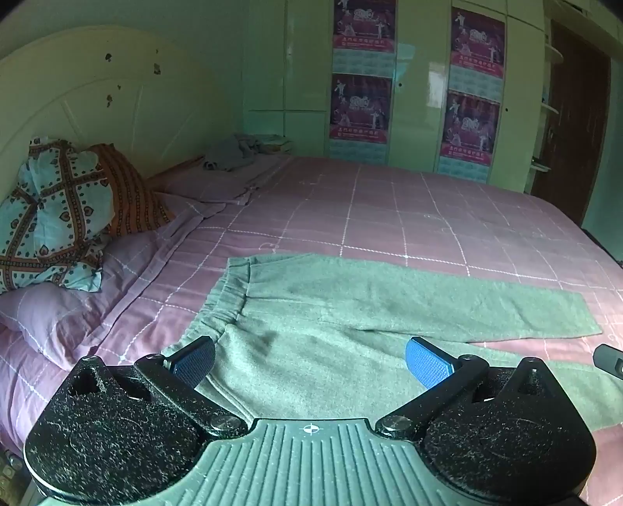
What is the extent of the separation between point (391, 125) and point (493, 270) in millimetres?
1442

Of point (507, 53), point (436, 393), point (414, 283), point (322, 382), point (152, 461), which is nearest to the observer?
point (152, 461)

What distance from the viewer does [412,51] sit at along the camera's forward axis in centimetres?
140.2

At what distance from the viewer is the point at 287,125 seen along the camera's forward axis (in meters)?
1.850

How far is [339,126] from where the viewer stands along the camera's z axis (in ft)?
5.875

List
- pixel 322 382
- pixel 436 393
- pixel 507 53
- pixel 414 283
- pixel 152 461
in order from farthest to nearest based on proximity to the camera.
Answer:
pixel 507 53 > pixel 414 283 > pixel 322 382 > pixel 436 393 > pixel 152 461

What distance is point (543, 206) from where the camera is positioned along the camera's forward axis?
1.002m

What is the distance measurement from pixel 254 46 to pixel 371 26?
788mm

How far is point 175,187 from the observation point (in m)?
0.914

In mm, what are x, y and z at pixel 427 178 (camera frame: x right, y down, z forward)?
(513, -393, 1212)

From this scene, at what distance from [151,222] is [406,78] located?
5.595 feet

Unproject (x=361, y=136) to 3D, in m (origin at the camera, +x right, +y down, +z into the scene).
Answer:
(0.321, -0.861, 1.799)

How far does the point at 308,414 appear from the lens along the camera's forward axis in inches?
13.25

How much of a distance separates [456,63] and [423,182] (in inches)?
42.57

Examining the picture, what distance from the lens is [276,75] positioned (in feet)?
5.414

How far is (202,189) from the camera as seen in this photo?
0.929m

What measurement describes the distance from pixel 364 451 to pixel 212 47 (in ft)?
5.845

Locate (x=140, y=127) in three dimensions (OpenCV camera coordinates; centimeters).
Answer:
(-66.3, -52.7, 88.4)

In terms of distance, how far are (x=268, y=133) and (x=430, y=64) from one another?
1.213 m

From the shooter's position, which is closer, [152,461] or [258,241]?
[152,461]

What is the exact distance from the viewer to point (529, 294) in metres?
0.537

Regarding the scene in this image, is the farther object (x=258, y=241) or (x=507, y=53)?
(x=507, y=53)

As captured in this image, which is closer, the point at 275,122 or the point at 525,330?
the point at 525,330
